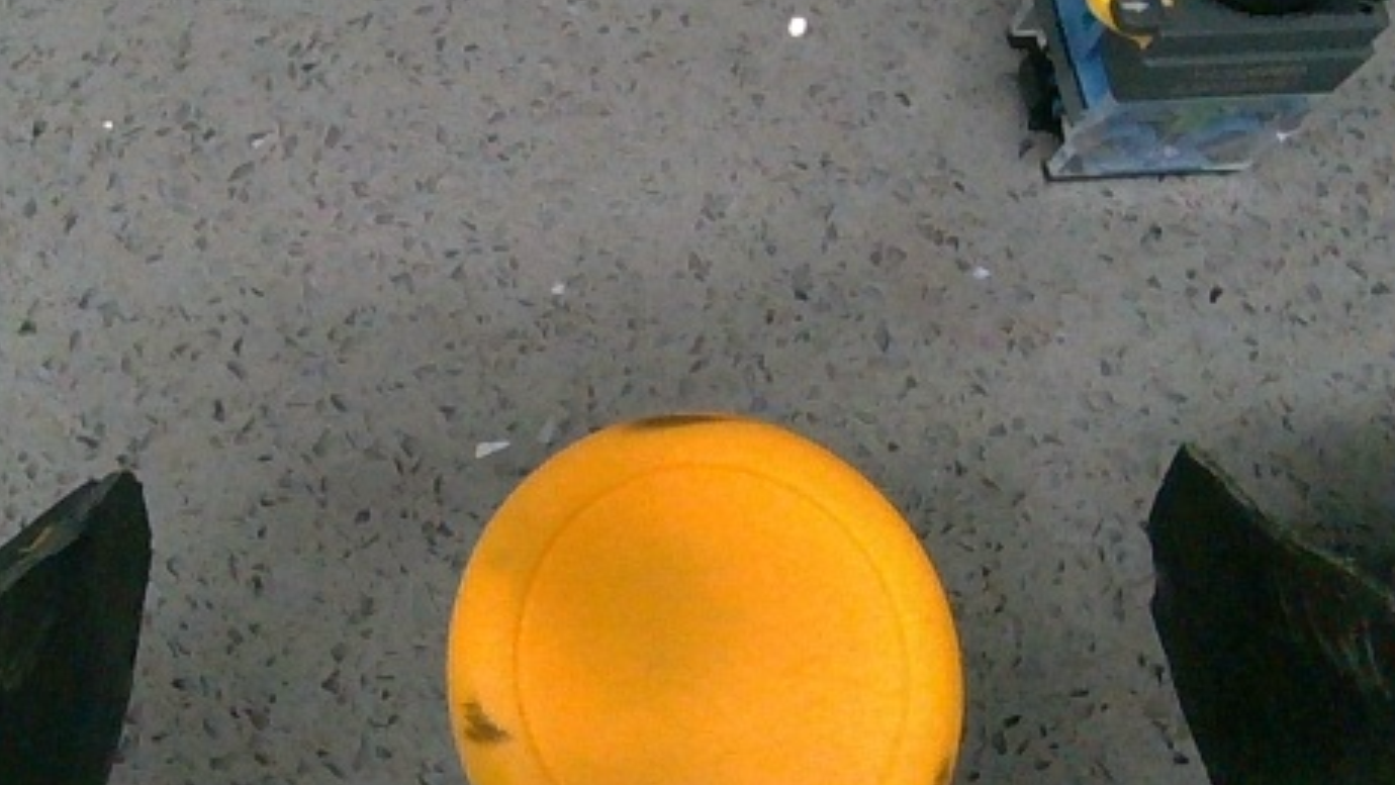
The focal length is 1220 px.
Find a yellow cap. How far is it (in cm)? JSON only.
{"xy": [711, 671], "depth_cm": 8.6}
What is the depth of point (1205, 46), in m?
0.157
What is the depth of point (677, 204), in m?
0.188
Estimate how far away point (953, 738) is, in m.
0.087
